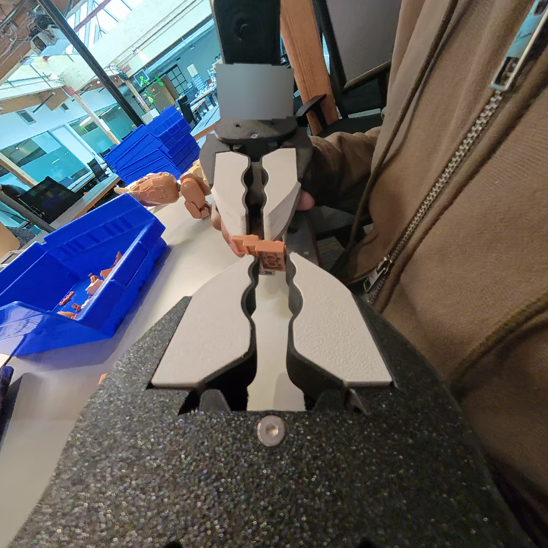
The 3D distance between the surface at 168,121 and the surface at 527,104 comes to 116.3 cm.
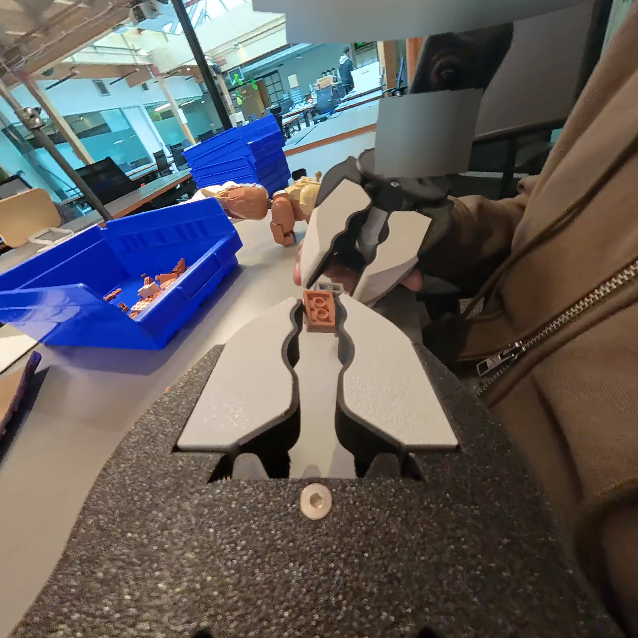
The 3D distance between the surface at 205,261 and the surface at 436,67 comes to 29.5 cm.
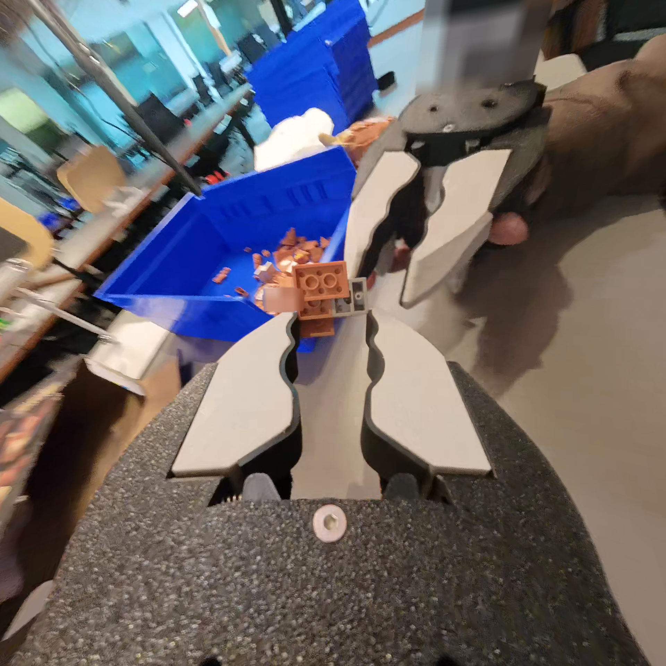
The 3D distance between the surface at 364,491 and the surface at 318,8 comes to 615.3 cm.
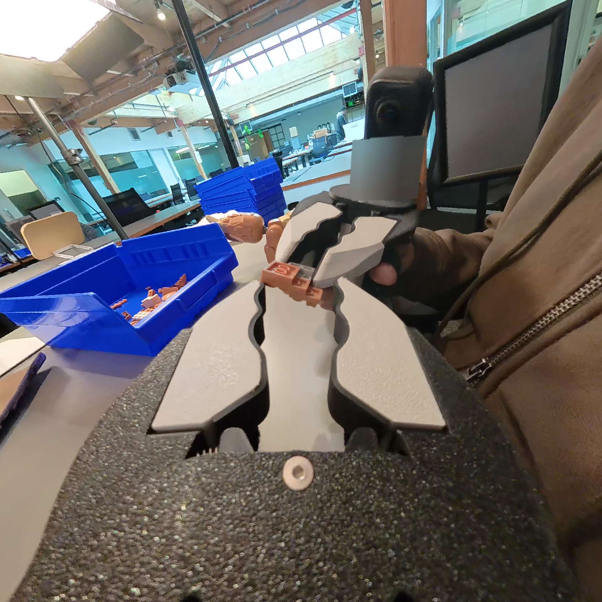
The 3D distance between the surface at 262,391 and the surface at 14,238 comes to 418.2 cm.
